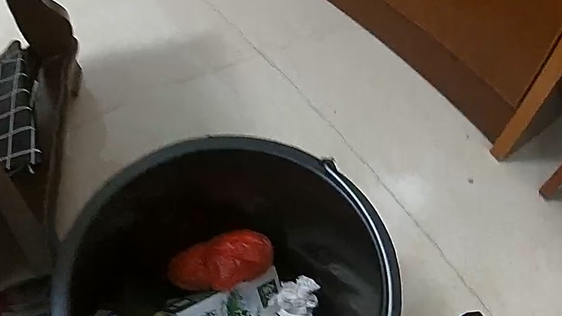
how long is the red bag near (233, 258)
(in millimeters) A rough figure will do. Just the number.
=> 108
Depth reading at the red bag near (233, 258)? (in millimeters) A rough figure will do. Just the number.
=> 360
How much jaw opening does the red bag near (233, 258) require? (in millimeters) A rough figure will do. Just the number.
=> 51
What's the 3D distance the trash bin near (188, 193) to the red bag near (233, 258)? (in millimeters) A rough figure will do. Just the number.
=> 76
